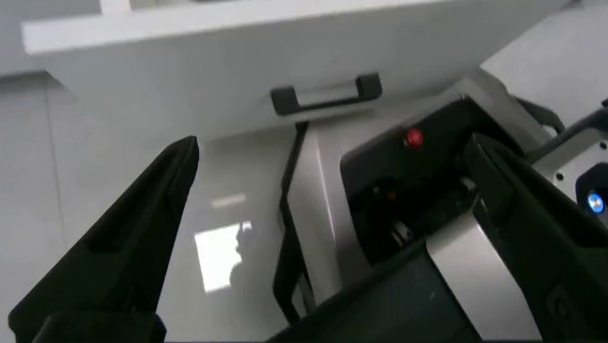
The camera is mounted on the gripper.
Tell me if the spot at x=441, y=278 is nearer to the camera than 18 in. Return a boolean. True
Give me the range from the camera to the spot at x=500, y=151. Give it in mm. 111
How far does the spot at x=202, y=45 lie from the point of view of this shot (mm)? 202
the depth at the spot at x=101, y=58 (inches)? 7.4
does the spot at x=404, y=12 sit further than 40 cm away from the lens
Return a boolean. False
